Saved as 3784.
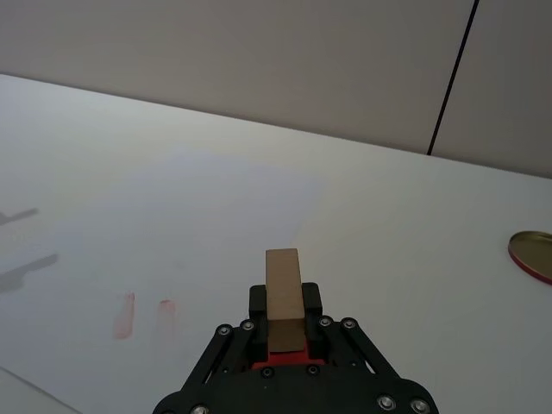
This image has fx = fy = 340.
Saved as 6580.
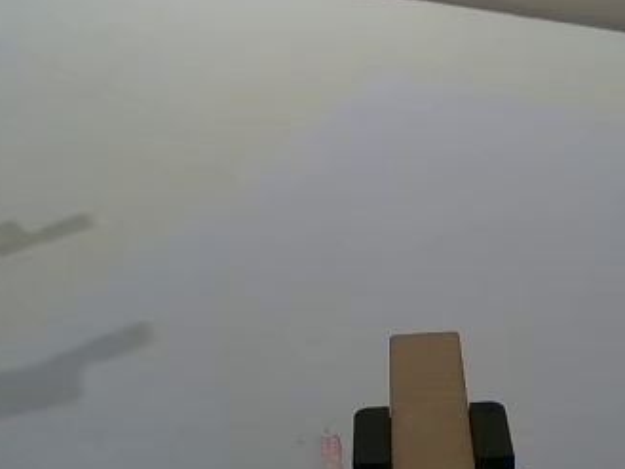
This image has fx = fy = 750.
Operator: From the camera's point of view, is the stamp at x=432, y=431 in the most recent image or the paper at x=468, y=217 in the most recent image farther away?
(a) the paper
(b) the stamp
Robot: a
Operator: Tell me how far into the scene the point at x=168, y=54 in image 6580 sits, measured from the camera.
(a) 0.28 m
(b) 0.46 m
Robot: b
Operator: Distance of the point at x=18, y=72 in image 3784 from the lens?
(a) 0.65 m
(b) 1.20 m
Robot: a
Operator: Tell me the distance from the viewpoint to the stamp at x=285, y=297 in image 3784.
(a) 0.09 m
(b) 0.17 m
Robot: b
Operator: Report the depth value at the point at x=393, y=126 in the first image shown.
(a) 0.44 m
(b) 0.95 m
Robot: a
